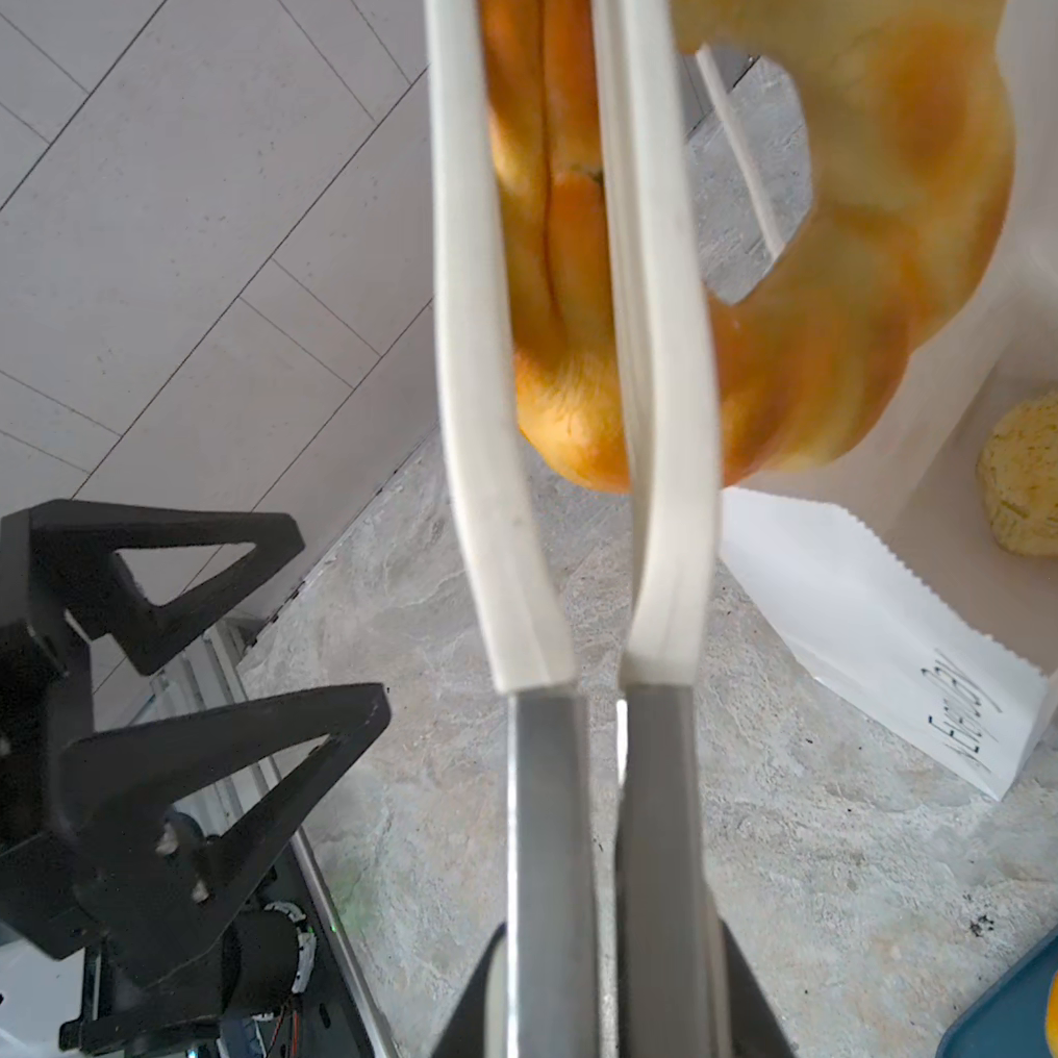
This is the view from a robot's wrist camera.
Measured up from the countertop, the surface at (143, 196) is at 249 mm.
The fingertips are 333 mm off the countertop.
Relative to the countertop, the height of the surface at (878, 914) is 0 mm.
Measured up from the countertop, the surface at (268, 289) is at 151 mm.
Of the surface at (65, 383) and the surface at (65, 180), the surface at (65, 383) is lower.
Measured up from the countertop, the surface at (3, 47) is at 340 mm.
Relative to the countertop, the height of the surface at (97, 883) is 319 mm.
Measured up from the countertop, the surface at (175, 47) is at 283 mm.
